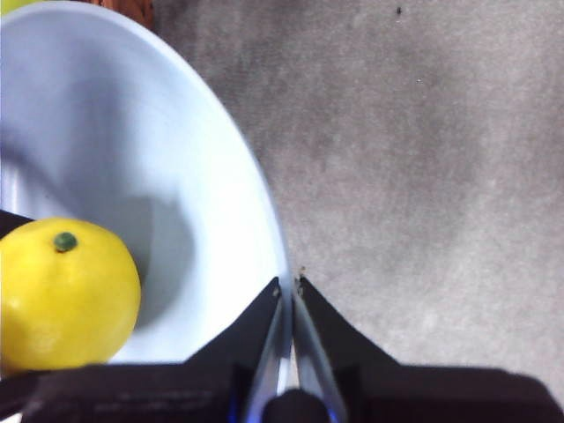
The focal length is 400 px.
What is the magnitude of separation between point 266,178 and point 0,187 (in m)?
0.143

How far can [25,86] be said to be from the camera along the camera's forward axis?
0.171 metres

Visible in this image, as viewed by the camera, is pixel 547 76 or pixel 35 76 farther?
pixel 547 76

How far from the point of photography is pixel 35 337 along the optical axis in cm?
14.7

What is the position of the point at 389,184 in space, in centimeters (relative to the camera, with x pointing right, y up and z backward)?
(5.7, 1.5, -22.6)

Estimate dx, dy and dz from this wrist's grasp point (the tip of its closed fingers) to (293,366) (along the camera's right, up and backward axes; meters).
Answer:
(0.002, -0.056, -0.096)

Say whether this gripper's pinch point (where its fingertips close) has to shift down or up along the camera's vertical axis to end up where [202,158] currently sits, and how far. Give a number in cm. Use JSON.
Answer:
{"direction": "up", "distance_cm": 5.0}

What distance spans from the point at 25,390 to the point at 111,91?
0.122m

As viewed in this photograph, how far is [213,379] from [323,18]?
0.766 feet

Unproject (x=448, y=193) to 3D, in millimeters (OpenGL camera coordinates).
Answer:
(84, 9, -212)

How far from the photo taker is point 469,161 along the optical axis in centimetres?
20.7

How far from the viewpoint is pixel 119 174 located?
181 mm

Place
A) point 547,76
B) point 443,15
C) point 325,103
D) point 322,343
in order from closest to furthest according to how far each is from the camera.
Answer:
point 322,343
point 547,76
point 443,15
point 325,103

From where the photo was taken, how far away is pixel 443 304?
0.215 m

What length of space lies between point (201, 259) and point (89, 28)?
0.096 meters

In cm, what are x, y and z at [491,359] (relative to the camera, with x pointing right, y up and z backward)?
(10.4, -7.6, -20.5)

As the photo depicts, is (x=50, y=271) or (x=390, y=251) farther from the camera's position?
(x=390, y=251)

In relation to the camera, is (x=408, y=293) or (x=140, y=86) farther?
(x=408, y=293)

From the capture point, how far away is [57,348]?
15.0 cm

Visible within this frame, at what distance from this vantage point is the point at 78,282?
6.11 inches

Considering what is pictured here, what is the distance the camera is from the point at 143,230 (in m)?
0.181

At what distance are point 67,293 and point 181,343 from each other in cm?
5.0

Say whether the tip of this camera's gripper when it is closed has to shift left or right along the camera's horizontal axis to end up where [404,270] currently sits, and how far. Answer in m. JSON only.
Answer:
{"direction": "right", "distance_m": 0.064}

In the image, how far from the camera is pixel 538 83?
0.191 meters

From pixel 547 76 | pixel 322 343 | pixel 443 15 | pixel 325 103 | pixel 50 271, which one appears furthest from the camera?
pixel 325 103

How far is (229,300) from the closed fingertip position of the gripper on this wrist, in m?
0.043

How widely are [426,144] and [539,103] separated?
2.15 inches
